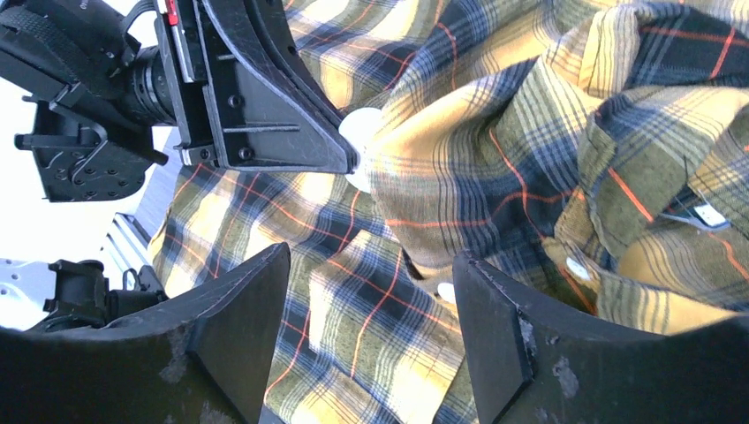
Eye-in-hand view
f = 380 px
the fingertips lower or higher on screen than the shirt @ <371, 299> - Higher
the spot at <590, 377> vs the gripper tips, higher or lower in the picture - Lower
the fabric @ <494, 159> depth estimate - 19.6 cm
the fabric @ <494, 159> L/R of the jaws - Right
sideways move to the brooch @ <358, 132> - Left: 0.6 cm
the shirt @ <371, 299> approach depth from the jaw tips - 5.8 cm
